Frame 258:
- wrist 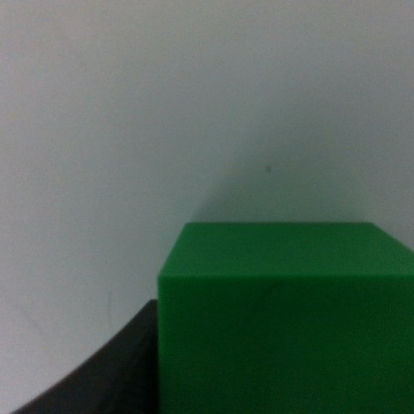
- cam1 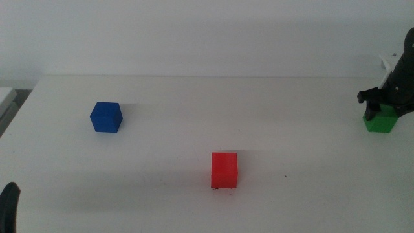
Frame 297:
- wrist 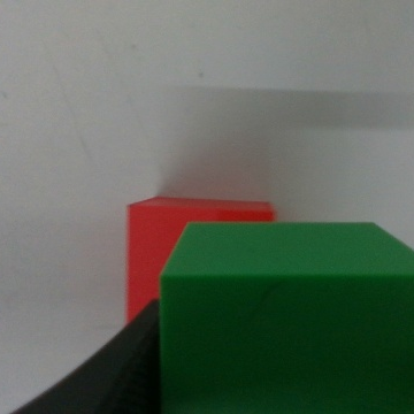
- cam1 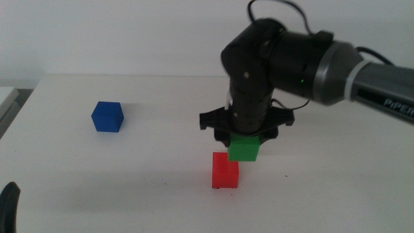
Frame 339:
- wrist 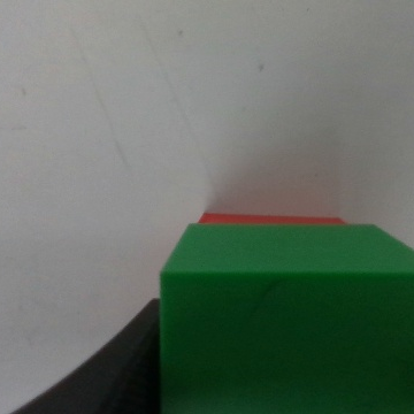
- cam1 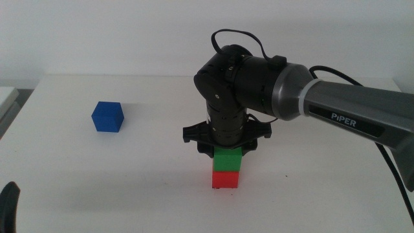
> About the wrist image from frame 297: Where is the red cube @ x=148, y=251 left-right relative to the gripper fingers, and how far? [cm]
Left by 4.9 centimetres.
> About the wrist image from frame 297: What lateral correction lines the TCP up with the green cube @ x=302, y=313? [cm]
Right by 0.1 centimetres.
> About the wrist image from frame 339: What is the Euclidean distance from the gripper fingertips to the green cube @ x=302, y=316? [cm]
2.4 centimetres.
